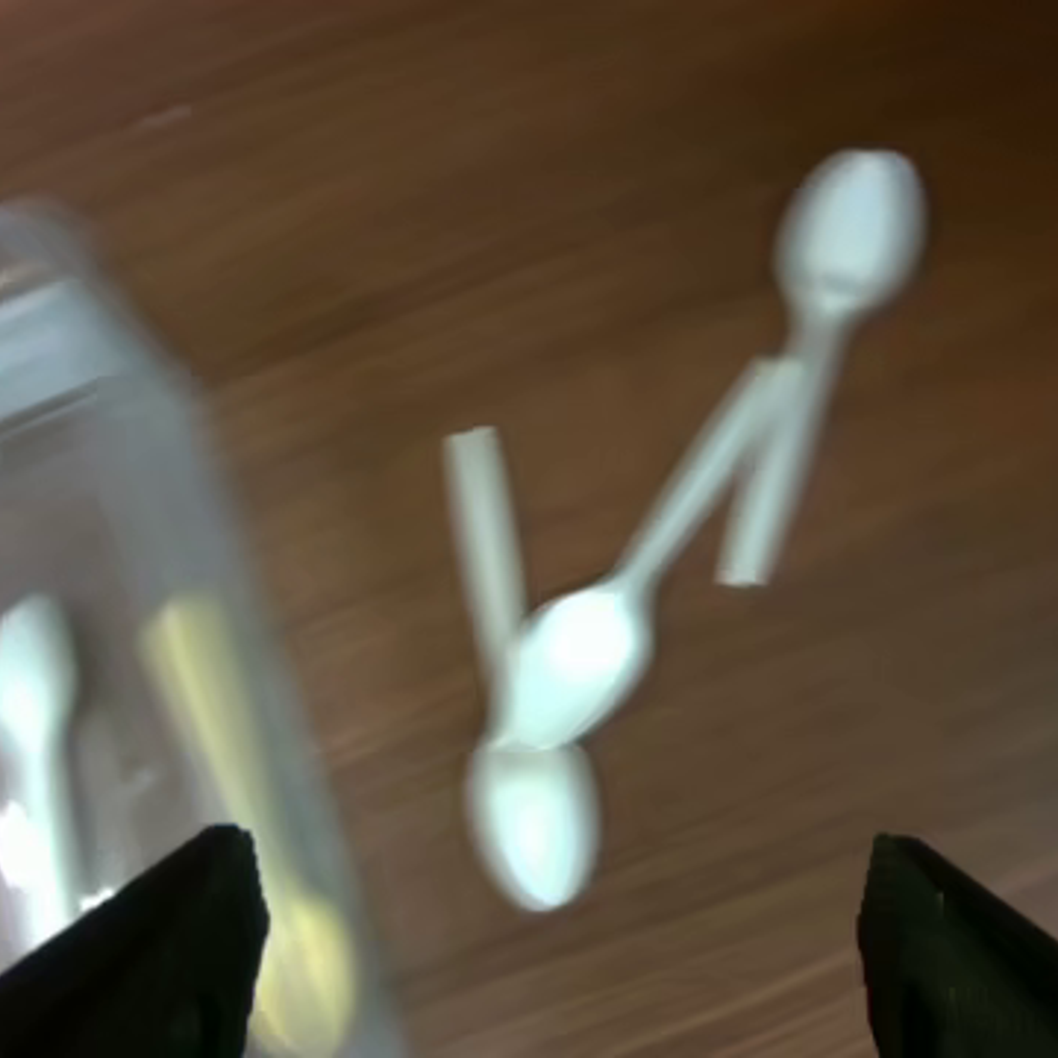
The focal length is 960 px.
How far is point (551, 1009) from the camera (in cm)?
30.6
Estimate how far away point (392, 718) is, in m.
0.33
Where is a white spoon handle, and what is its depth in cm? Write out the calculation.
Pixel: (739, 415)
Edges: (630, 584), (771, 371)
Size in the image = √((771 − 630)² + (584 − 371)²) = 255 px
True size ≈ 9.5 cm
Distance = focal length × true size ÷ size in the image = 960 × 9.5 ÷ 255 = 35.8 cm
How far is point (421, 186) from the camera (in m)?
0.39
